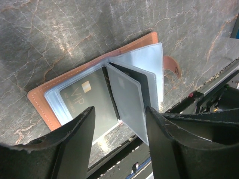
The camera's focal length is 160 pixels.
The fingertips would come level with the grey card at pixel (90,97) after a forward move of 2 centimetres.
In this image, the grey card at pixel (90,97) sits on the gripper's left.
